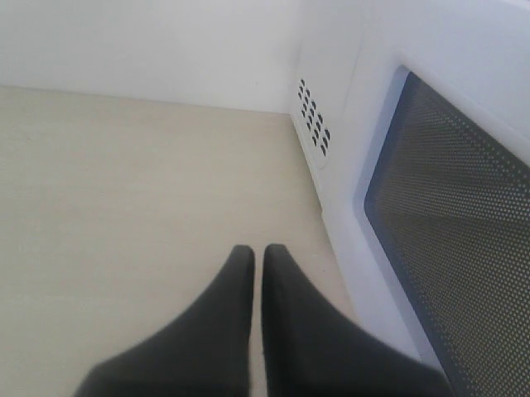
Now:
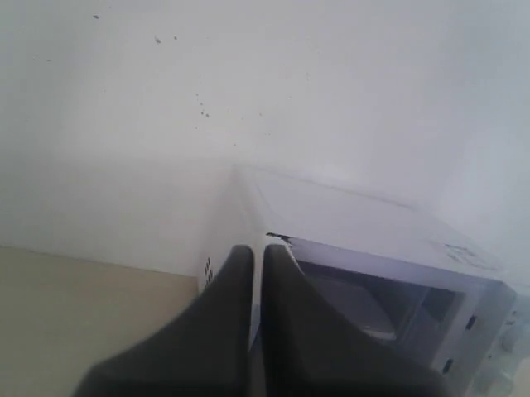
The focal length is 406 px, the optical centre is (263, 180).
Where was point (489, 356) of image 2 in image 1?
out of view
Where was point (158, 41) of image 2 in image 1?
out of view
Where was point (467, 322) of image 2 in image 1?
out of view
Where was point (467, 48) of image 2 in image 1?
out of view
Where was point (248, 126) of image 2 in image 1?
out of view
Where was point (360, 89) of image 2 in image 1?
out of view
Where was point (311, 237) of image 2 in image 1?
out of view
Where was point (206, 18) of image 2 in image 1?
out of view
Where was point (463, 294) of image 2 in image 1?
out of view
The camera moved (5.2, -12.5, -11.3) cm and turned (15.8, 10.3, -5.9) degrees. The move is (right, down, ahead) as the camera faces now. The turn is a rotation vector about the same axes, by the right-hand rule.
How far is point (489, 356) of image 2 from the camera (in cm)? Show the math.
Match in image 1: out of view, so can't triangulate
Depth ≈ 55.1 cm
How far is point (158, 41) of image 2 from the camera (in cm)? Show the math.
Match in image 1: out of view, so can't triangulate
Depth ≈ 63.1 cm
